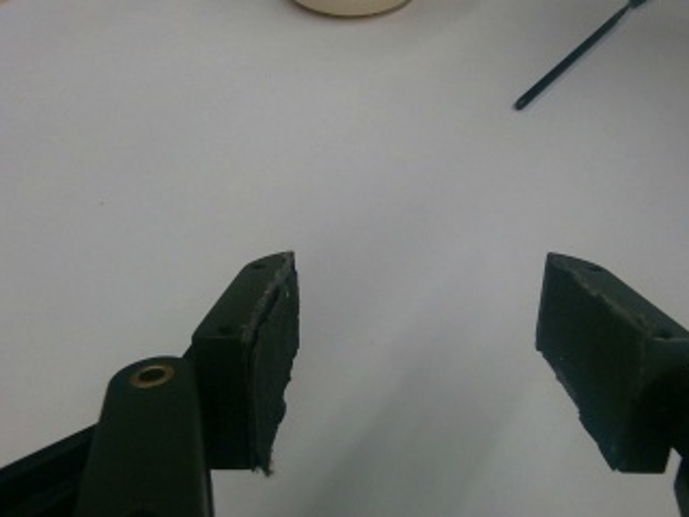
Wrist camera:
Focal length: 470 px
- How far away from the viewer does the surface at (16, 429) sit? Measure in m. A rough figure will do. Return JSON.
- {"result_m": 0.17}
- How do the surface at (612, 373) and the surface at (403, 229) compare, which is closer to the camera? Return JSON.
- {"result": "surface at (612, 373)"}
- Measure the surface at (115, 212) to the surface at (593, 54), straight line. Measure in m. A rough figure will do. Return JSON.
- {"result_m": 0.29}
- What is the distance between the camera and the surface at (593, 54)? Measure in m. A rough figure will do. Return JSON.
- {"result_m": 0.28}
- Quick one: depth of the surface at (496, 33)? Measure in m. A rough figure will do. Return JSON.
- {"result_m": 0.29}
